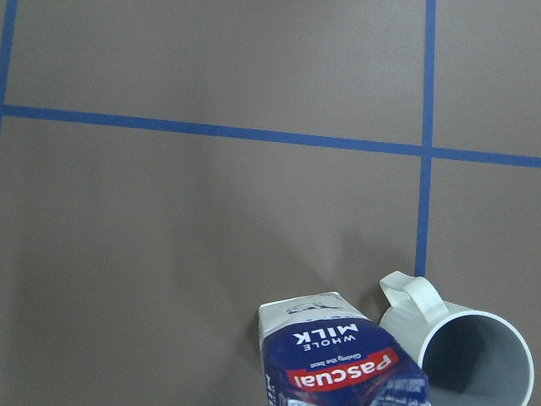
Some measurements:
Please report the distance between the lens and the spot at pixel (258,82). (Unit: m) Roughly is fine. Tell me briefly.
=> Estimated at 0.37 meters.
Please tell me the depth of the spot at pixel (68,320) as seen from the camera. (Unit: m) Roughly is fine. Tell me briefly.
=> I'd say 0.35 meters.
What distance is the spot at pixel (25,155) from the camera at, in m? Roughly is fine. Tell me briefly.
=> 0.36 meters from the camera.
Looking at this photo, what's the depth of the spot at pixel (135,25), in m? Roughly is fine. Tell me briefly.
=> Depth: 0.37 meters.
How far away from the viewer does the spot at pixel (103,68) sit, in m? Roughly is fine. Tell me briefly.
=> The spot at pixel (103,68) sits about 0.37 meters away.
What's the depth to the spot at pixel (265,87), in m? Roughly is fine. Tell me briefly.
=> Close to 0.37 meters.
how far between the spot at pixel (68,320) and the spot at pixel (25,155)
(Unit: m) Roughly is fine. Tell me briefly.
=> About 0.15 meters, straight-line.
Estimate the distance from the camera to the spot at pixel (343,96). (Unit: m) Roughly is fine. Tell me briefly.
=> The depth is 0.38 meters.
